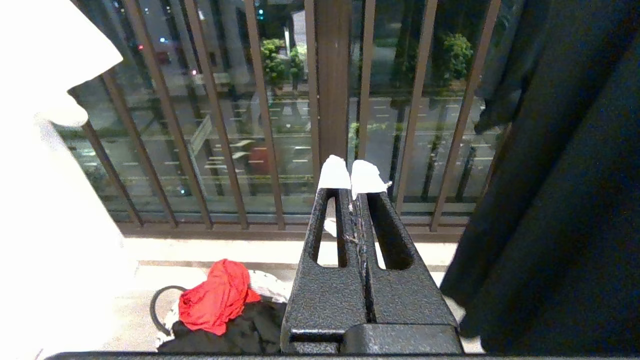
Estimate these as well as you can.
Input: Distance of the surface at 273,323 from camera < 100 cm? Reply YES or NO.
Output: YES.
